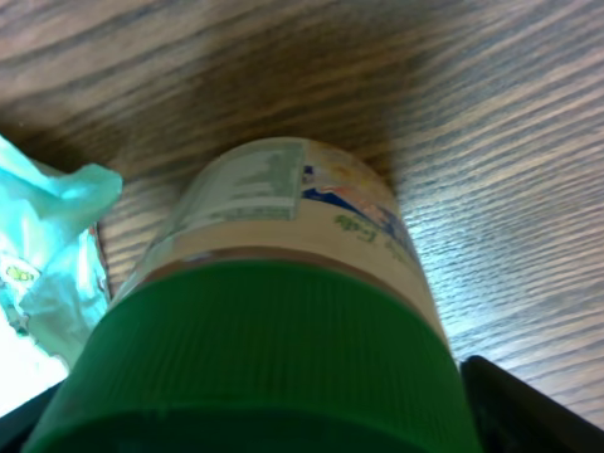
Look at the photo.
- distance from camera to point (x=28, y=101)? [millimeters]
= 110
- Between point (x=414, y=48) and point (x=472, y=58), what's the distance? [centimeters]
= 1.5
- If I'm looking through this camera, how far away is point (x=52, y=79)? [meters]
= 0.107
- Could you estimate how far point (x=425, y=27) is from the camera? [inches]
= 3.9
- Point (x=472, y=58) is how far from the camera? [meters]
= 0.102
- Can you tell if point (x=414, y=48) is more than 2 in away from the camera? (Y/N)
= Y
